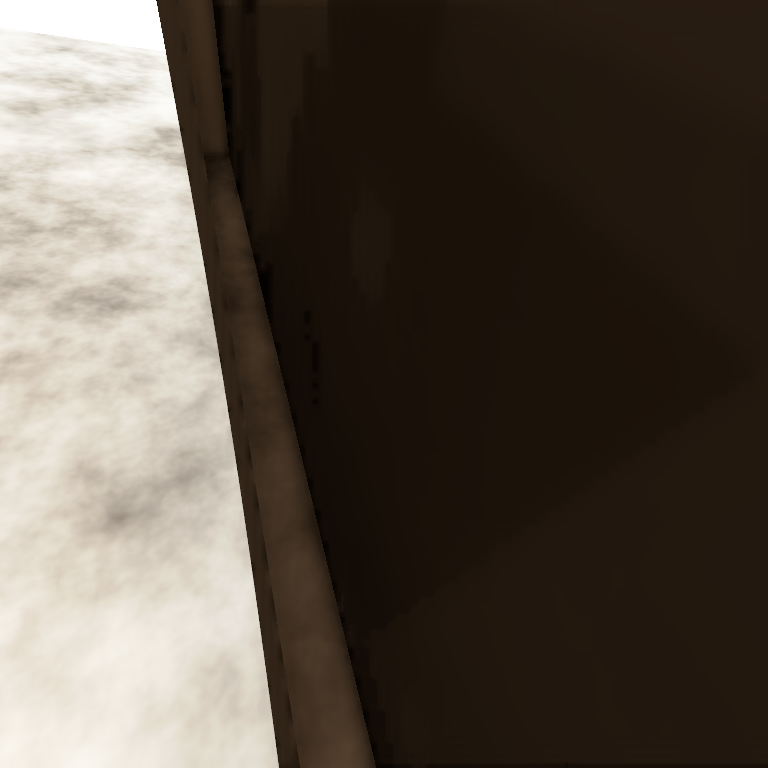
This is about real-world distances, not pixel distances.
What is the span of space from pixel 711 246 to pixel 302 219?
356mm

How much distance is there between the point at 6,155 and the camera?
3.378ft

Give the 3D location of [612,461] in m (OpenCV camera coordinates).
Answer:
(0.054, 0.018, 0.090)

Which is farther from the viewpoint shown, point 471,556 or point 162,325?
point 162,325

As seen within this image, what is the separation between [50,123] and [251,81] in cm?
113.1

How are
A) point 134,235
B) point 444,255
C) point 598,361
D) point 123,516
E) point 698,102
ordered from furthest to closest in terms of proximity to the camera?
point 134,235 → point 123,516 → point 444,255 → point 598,361 → point 698,102

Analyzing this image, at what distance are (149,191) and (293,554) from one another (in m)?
1.074

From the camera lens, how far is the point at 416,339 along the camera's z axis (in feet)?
0.578

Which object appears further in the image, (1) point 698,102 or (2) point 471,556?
(2) point 471,556

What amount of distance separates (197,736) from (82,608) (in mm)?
207

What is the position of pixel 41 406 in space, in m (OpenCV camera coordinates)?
(-0.558, 0.037, 0.614)

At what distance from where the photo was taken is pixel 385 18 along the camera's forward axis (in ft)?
0.522

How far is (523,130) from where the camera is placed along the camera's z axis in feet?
0.328

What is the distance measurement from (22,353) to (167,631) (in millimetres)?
555

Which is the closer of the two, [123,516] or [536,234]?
[536,234]

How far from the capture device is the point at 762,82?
57 millimetres

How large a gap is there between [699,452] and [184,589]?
0.594 meters

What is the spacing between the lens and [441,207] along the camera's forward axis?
141mm

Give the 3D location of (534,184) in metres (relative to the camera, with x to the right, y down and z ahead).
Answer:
(0.040, -0.052, 0.099)

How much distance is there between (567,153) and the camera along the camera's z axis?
0.291ft

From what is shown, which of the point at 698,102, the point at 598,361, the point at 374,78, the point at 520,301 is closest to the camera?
the point at 698,102

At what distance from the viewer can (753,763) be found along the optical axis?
71mm

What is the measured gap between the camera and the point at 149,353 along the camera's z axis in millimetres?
719
